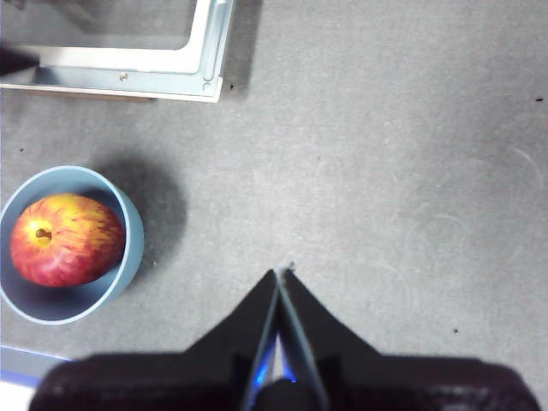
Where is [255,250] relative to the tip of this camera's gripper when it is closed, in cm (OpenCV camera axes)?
(-2.1, 1.3, 18.8)

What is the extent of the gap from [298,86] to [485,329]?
0.24 metres

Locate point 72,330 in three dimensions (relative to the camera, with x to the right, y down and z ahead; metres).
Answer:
(-0.184, 0.111, 0.342)

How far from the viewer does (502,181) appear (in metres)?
0.29

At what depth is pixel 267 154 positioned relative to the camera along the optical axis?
0.33m

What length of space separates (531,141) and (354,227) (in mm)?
148

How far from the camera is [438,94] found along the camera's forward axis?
315mm

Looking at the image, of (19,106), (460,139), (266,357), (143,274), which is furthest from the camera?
(19,106)

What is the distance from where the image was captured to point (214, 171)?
341mm

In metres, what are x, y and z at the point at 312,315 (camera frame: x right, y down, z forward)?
(0.008, 0.028, 0.096)

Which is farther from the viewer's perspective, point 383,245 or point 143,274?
point 143,274

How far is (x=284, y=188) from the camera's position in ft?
1.07

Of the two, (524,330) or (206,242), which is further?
(206,242)

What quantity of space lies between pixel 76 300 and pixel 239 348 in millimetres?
287

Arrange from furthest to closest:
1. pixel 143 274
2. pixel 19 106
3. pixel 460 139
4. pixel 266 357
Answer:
pixel 19 106 → pixel 143 274 → pixel 460 139 → pixel 266 357

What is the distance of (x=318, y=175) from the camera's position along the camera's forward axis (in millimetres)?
323

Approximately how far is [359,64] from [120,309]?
0.29 metres

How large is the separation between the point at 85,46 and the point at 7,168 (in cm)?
14.3

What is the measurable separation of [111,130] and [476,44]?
1.079 ft

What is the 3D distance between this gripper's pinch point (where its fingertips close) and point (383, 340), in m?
0.19

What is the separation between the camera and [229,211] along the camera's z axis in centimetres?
33.2

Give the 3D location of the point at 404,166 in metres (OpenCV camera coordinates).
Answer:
(0.099, -0.030, 0.311)

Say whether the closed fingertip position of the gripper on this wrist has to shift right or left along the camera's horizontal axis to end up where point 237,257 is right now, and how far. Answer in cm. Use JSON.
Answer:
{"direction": "left", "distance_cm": 3.6}

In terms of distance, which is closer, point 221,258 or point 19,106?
point 221,258

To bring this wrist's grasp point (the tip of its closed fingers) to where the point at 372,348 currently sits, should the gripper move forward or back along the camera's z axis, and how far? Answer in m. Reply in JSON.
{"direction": "back", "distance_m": 0.051}

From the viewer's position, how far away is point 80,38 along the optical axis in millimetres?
391

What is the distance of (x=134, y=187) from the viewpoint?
353 millimetres
